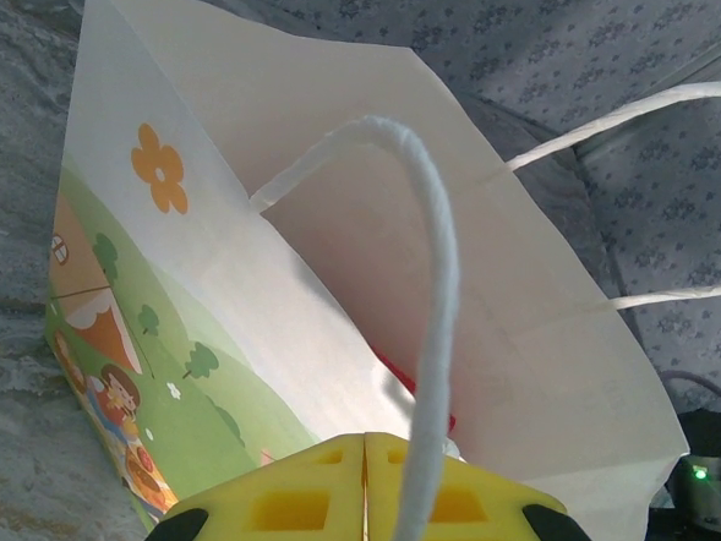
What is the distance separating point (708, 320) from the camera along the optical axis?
72.4 cm

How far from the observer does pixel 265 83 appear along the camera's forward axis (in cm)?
18.3

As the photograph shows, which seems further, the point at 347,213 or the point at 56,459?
the point at 56,459

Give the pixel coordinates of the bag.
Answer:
(325, 278)

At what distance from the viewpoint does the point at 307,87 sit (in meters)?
0.196

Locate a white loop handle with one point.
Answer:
[436, 278]

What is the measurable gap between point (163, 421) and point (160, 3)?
0.568ft

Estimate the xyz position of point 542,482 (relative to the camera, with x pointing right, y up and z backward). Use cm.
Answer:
(8.7, -10.1, -22.6)

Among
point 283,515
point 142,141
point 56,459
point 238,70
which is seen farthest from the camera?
point 56,459

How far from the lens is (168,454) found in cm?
23.3

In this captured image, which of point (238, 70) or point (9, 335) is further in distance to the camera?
point (9, 335)

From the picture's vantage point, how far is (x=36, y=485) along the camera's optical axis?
10.86 inches

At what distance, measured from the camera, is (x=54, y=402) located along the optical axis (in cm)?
29.7

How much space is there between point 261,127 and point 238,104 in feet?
0.056

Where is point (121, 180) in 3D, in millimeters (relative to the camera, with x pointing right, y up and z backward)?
(-80, 30, -159)

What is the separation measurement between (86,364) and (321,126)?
7.35 inches

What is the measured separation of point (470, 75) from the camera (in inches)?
28.82

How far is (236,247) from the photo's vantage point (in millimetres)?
135

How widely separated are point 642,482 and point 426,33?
611 mm
